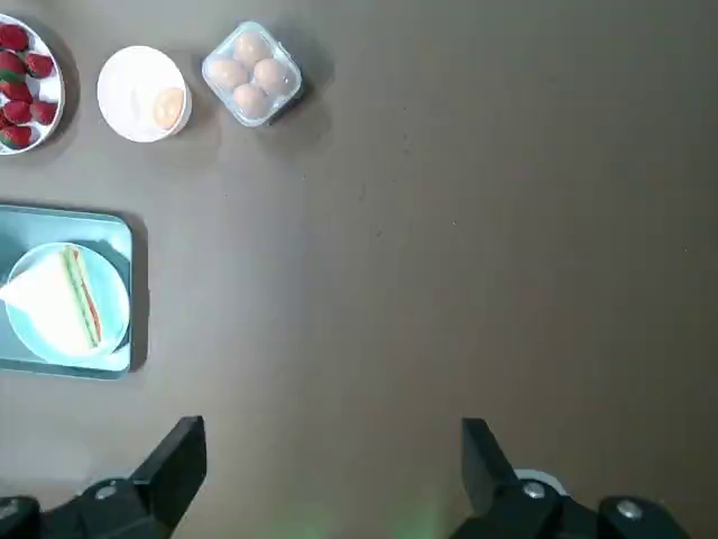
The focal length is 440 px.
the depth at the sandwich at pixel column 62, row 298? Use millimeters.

approximately 583 mm

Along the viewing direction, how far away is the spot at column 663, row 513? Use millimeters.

approximately 90 mm

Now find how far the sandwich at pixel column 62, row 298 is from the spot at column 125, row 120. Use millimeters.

approximately 254 mm

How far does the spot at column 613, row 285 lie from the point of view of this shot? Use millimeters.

approximately 605 mm

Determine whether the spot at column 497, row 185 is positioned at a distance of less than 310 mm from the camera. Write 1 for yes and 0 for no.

0

